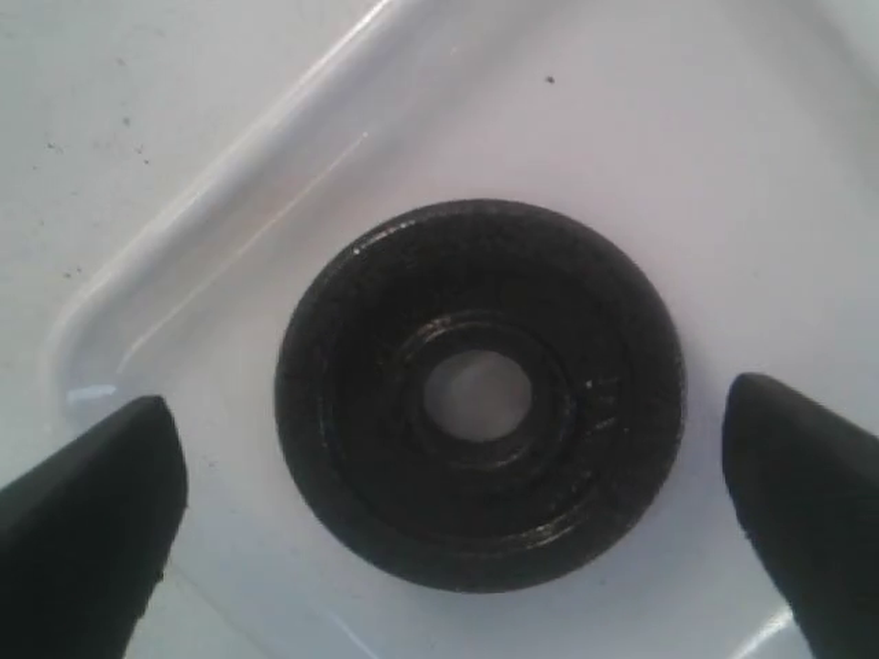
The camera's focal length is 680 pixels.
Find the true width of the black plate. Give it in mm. About 89 mm.
